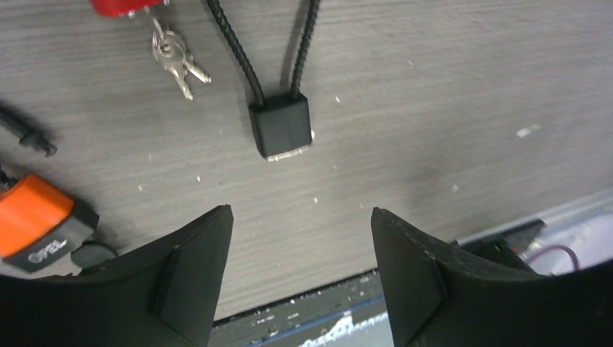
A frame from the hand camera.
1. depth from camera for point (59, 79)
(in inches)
Around 5.7 in.
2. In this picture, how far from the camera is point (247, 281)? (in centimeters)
28.7 cm.
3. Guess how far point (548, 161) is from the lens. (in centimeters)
36.3 cm or so.
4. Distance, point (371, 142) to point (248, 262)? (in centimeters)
It comes to 14.7 cm.
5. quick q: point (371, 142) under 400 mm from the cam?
Yes.
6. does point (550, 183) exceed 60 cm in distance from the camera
No.
